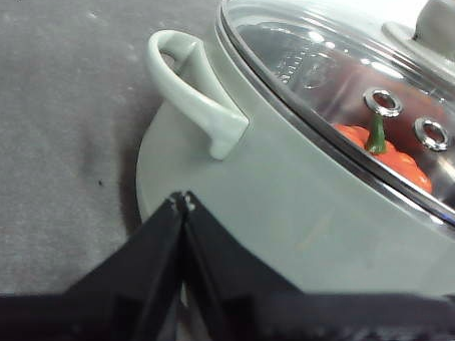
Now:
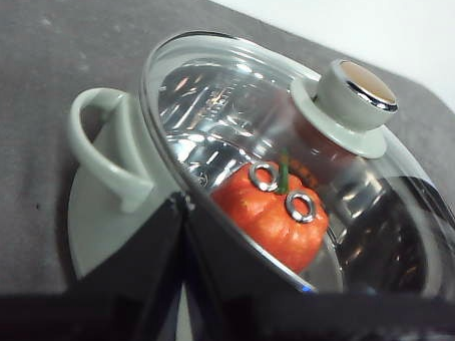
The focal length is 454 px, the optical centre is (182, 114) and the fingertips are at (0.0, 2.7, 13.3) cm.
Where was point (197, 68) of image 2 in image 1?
[265, 32]
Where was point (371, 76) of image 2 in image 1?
out of view
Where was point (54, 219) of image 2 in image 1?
[118, 195]
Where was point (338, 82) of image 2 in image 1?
[447, 10]
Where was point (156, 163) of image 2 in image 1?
[250, 96]
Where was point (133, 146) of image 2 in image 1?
[218, 84]
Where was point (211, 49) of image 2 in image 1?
[279, 12]
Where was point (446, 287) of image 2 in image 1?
out of view
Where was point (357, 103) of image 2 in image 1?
out of view
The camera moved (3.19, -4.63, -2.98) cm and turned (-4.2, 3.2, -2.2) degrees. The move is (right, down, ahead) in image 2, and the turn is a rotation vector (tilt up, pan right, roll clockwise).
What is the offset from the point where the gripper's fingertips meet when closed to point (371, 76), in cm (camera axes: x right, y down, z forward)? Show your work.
In image 1: out of view, so can't triangulate
Depth ~ 27.7 cm
Right of the camera = (x - centre x) * depth / focal length = (371 - 182) * 27.7 / 454 = 11.5 cm
Down from the camera = (y - centre y) * depth / focal length = (76 - 114) * 27.7 / 454 = -2.3 cm
Offset = (right, down, depth) - fingertips = (11.5, -2.3, 27.7) - (0.0, 2.7, 13.3) = (11.5, -5.0, 14.4) cm
Would the fingertips close on that exact spot? no
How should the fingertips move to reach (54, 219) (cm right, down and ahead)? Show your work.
In image 1: (118, 195)
Lens distortion: small
Corrected for the turn = (118, 195) rotated by (4.2, -3.2, 2.2) degrees = (90, 159)
Disparity in y = 159 - 219 = -60 px
Pixels from centre = 159 - 114 = 45 px
Depth = (focal length * move down - pixels from centre * move ahead) / disparity = (454 * (-4.63) - 45 * (-2.98)) / (-60) = (-2102.02 - (-134.1)) / (-60) = -1967.92 / (-60) = 32.8 cm
Right of the camera = (x - centre x) * depth / focal length = (54 - 182) * 32.8 / 454 = -9.2 cm
Down from the camera = (y - centre y) * depth / focal length = (219 - 114) * 32.8 / 454 = 7.6 cm
Offset = (right, down, depth) - fingertips = (-9.2, 7.6, 32.8) - (0.0, 2.7, 13.3) = (-9.2, 4.9, 19.5) cm
Would the fingertips close on that exact spot? no
